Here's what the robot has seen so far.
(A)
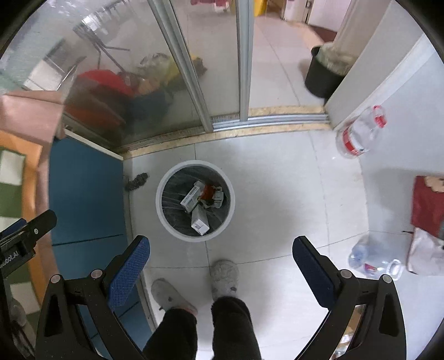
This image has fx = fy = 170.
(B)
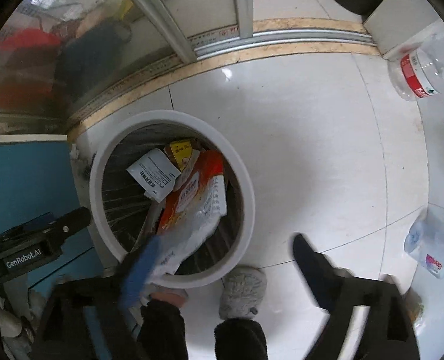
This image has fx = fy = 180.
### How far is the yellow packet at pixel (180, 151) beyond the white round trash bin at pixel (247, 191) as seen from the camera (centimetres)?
about 12 centimetres

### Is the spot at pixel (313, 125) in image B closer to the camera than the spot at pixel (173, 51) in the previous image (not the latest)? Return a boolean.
false

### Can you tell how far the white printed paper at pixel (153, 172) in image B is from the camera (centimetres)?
about 30 centimetres

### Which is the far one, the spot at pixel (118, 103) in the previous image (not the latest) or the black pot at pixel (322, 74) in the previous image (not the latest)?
the black pot at pixel (322, 74) in the previous image (not the latest)

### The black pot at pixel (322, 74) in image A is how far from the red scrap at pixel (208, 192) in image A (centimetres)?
about 82 centimetres

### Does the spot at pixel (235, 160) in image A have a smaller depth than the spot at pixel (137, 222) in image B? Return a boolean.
false

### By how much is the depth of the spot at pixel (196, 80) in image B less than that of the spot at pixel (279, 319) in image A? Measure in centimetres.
21 centimetres

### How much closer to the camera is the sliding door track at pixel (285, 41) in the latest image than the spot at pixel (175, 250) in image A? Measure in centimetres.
36 centimetres

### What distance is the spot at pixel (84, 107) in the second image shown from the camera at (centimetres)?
about 46 centimetres

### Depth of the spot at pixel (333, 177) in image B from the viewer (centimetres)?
about 42 centimetres

